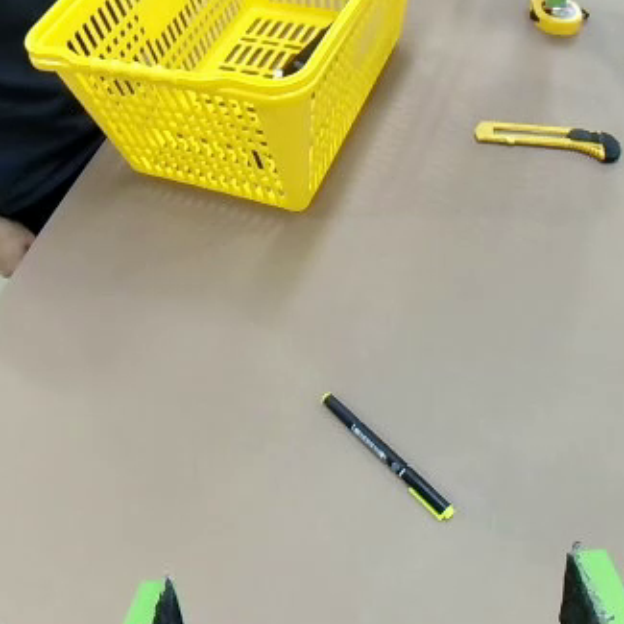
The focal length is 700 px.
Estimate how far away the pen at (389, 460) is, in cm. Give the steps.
True size ≈ 13.4 cm
Edge pixels: (322, 397), (450, 516)
Size in the image = √((450 - 322)² + (516 - 397)²) = 175 px
Distance from the camera = focal length · true size / size in the image = 700 · 13.4 / 175 = 53.6 cm
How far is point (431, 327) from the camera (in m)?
0.563
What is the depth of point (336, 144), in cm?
62.4
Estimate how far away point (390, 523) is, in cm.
49.8
